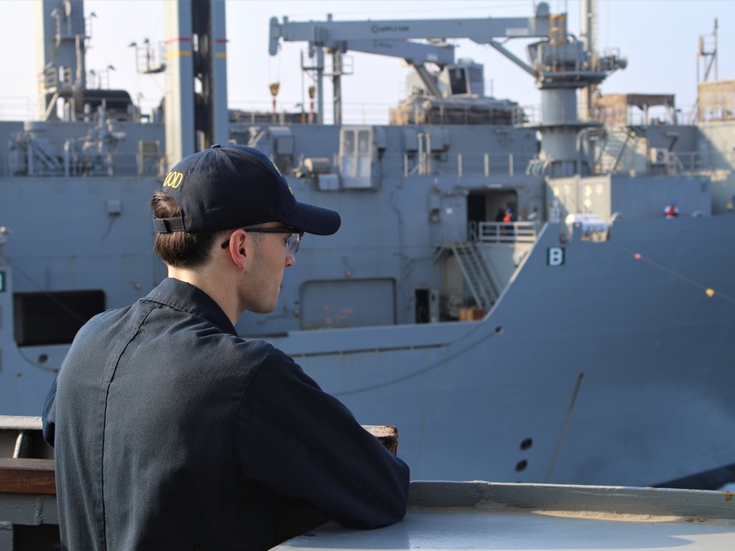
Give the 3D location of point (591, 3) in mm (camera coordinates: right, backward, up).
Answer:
(4351, -17243, 5284)

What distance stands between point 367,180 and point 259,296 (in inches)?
470

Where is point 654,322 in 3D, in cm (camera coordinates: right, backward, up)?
(445, -1379, -73)

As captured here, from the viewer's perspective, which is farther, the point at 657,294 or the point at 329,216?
the point at 657,294

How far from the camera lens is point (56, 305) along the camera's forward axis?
12913 mm

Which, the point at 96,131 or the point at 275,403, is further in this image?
the point at 96,131

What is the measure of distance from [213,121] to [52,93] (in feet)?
21.1

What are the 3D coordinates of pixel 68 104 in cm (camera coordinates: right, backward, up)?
(-607, -1790, 347)

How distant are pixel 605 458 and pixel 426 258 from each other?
4202 mm

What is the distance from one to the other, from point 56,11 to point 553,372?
12217 millimetres

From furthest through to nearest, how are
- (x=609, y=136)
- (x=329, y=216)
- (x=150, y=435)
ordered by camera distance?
(x=609, y=136) → (x=329, y=216) → (x=150, y=435)

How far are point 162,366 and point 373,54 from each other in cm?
1954

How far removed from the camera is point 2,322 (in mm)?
11085

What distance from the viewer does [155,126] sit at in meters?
16.0

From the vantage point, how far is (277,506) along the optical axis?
5.82 feet

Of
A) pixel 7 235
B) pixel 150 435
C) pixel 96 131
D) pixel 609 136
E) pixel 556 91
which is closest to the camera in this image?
pixel 150 435

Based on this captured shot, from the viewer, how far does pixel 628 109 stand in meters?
23.0

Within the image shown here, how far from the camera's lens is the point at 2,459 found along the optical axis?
245 cm

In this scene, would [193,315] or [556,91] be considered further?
[556,91]

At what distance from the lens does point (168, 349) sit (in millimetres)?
1650

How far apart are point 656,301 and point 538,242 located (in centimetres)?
245

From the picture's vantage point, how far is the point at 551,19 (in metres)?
17.6

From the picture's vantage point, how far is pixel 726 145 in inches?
794
